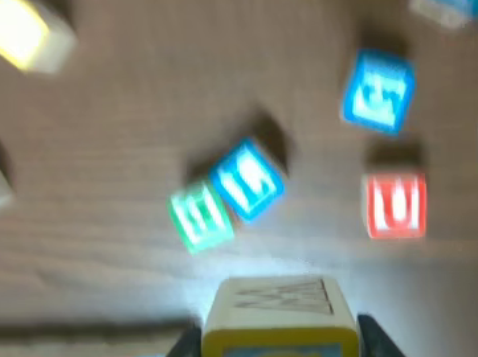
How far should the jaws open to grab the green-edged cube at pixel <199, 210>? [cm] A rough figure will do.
roughly 3 cm
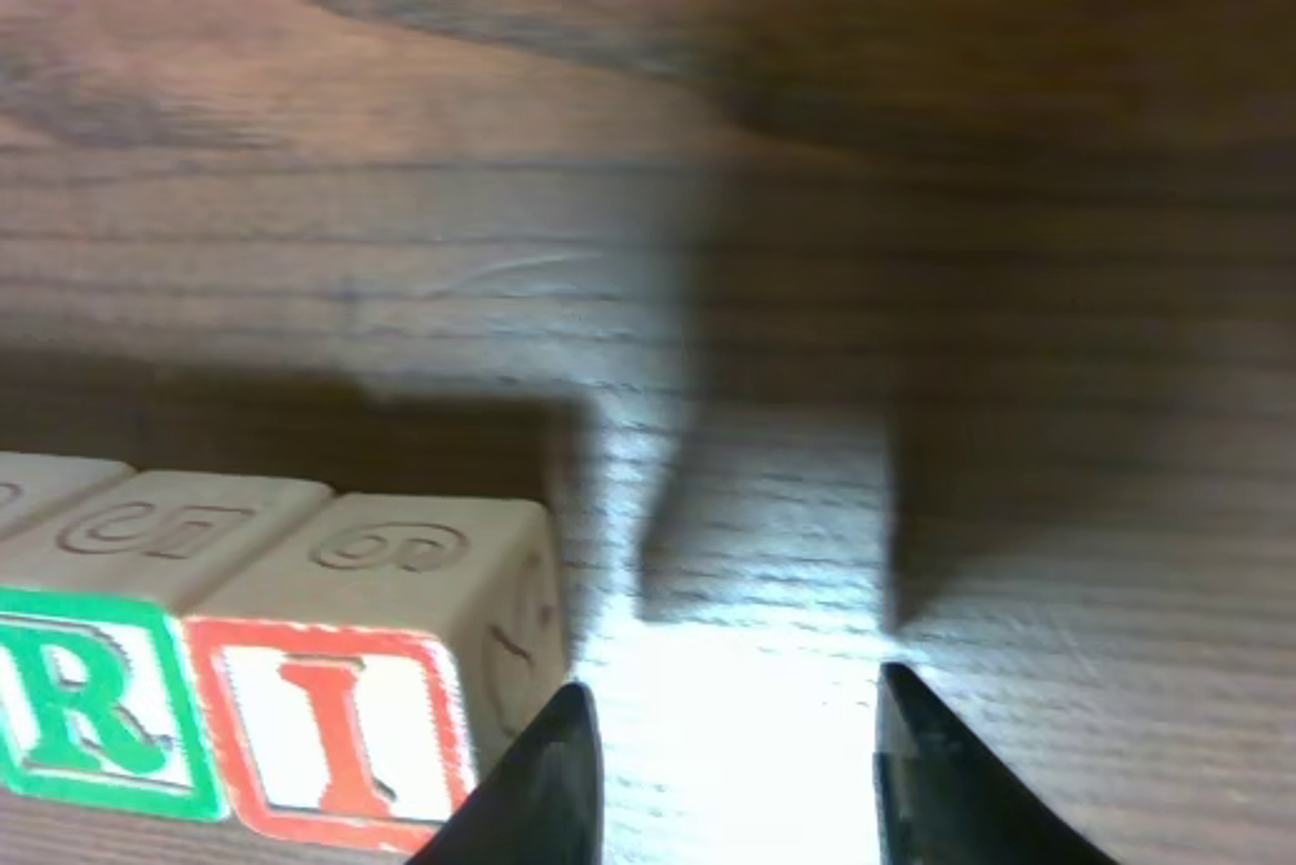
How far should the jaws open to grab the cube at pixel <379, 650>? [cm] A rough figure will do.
roughly 4 cm
